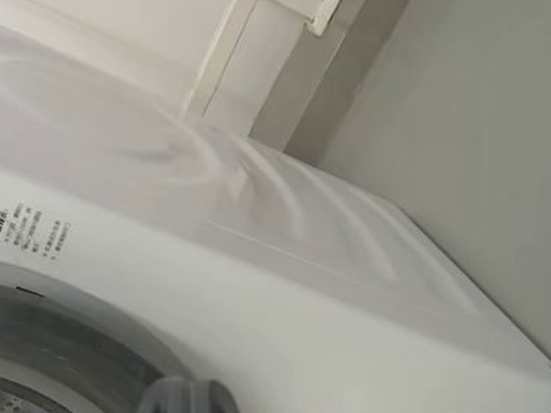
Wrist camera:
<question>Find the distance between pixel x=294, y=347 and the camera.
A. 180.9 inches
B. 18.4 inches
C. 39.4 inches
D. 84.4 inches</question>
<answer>B</answer>
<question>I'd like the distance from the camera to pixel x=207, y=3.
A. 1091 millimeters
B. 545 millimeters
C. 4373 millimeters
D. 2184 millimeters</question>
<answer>A</answer>
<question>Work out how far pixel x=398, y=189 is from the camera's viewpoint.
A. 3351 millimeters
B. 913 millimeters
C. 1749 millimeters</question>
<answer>B</answer>
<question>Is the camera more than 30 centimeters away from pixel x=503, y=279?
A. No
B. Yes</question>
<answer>B</answer>
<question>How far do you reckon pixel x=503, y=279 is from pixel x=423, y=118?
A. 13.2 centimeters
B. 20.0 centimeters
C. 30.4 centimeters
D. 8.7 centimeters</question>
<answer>C</answer>
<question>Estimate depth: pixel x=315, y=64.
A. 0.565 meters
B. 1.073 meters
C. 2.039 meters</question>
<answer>B</answer>
